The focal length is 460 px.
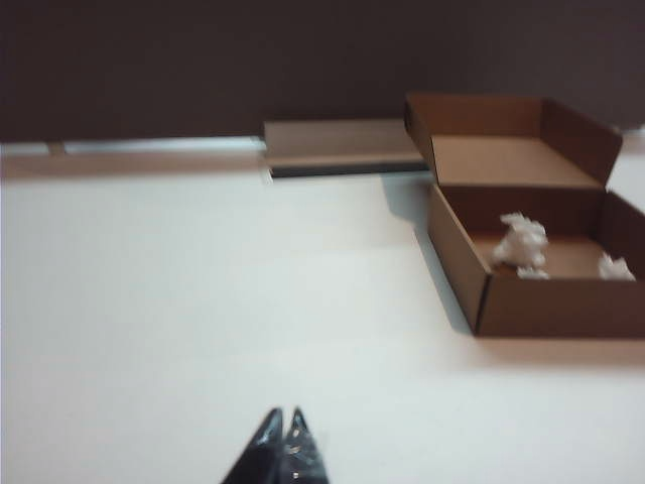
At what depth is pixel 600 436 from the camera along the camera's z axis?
30.5cm

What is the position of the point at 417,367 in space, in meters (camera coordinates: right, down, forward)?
(0.067, 0.096, 0.353)

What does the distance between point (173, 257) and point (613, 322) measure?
40.9 centimetres

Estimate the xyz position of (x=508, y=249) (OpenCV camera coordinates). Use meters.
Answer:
(0.181, 0.006, 0.468)

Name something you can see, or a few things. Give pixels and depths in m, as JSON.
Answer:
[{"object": "box", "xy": [524, 304], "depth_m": 0.368}, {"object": "balls", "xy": [521, 243], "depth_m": 0.458}]

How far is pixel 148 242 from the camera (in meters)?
0.498

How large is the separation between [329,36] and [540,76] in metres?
0.376

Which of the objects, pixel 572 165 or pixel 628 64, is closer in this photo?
pixel 572 165

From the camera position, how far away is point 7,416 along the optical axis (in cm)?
30.1

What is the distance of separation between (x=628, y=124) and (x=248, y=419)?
927 millimetres

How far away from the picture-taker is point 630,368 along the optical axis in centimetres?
36.1

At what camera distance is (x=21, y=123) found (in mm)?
674

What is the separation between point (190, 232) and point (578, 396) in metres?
0.407

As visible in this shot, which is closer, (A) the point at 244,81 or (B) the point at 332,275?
(B) the point at 332,275

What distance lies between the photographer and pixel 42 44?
24.46 inches

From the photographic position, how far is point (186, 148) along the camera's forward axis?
2.492 ft

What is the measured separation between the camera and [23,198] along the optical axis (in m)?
0.580

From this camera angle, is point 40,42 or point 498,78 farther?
point 498,78
